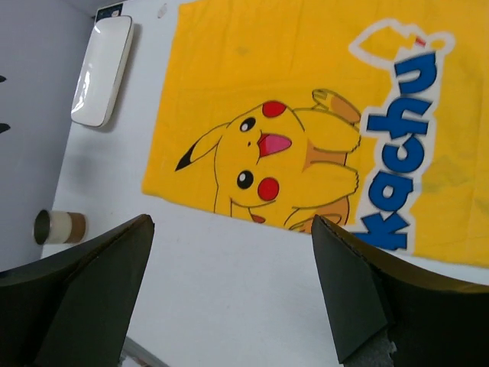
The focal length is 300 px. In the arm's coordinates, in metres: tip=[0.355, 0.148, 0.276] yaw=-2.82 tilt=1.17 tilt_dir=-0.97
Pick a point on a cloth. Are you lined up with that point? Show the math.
Cloth: pixel (340, 111)
Spot straight below the gripper: (354, 237)
Gap right in the picture ≈ -0.005 m
Gap up in the picture ≈ 0.165 m
Picture right, in the arm's axes = (cos(yaw), sin(yaw)) = (cos(-2.82), sin(-2.82)) = (-0.949, -0.316)
Picture up, in the arm's axes = (-sin(yaw), cos(yaw)) = (0.316, -0.949)
Move = gap right × picture right + gap up × picture up = -0.005 × (-0.949, -0.316) + 0.165 × (0.316, -0.949) = (0.057, -0.155) m
Target = tip + move = (0.355, 0.148) + (0.057, -0.155) = (0.412, -0.007) m
Distance to move = √(0.057² + (-0.155)²) = 0.165 m
Lined up (within 0.02 m)? 0.165 ≥ 0.02, so no
